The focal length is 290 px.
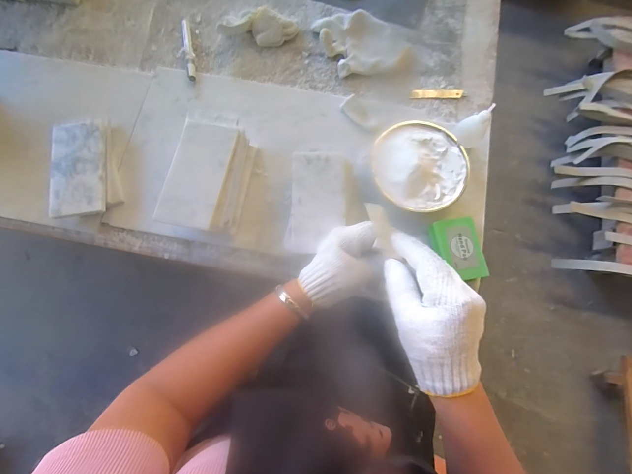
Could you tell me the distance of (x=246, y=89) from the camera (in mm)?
526

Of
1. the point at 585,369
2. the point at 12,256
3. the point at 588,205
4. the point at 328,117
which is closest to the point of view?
the point at 328,117

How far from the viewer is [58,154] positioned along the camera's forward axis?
0.44 meters

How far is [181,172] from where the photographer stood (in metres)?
0.39

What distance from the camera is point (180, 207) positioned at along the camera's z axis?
1.242ft

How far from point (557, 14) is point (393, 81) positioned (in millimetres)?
1614

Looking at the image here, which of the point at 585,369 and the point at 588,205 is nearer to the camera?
the point at 588,205

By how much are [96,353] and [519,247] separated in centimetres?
197.9

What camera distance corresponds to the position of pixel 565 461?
127.0 cm

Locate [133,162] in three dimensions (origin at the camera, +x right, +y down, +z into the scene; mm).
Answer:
(-305, -123, 483)

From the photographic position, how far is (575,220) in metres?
1.29

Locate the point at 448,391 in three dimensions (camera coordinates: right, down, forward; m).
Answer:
(0.112, 0.131, 0.245)

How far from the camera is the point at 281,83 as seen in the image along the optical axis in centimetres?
52.9

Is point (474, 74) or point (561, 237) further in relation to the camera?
point (561, 237)

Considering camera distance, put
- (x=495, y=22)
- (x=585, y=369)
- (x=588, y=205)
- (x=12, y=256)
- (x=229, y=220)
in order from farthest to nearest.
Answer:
(x=585, y=369), (x=588, y=205), (x=12, y=256), (x=495, y=22), (x=229, y=220)

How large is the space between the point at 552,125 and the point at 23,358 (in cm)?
249.8

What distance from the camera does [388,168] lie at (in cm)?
43.3

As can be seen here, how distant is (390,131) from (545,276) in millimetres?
1352

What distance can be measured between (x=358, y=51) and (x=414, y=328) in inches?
19.94

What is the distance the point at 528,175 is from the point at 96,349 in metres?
2.12

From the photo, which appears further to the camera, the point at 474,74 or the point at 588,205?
the point at 588,205

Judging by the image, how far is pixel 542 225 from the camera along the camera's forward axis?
1.34 meters

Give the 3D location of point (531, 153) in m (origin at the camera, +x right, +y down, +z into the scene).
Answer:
(1.070, -0.415, 1.435)
